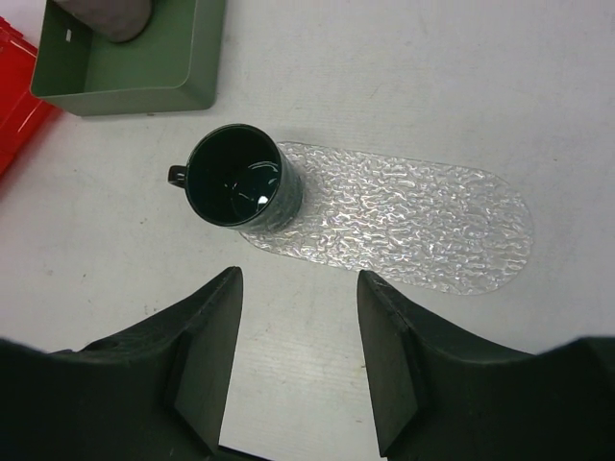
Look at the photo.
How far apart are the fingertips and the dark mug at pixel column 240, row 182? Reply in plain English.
Measured from the fingertips, the dark mug at pixel column 240, row 182 is 10.4 inches away.

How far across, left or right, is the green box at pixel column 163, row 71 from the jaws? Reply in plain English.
Taken left-right from the claw, the green box at pixel column 163, row 71 is located 6.6 inches left.

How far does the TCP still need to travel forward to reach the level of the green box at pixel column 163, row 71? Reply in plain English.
The axial distance from the jaws to the green box at pixel column 163, row 71 is 14.0 inches.

